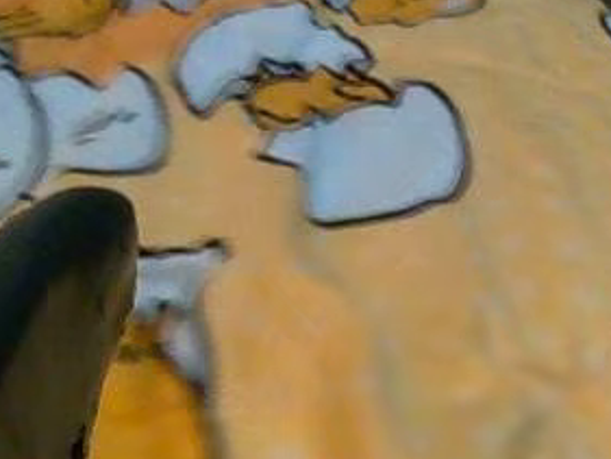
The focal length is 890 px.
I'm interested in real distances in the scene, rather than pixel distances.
Let me check the distance from point (401, 181) to point (309, 438). roughly 6.2 in
Let me check the distance from point (494, 338) to point (507, 225). roughly 2.9 in
Of the two, point (566, 127) and point (494, 338), which is closest to the camera? point (494, 338)
Distance, point (566, 127) to point (516, 397)? roughly 7.7 in
Distance of point (401, 181) from the lens? roughly 16.7 in
I want the depth gap: how far behind point (309, 438) is point (507, 225)? roughly 3.7 in
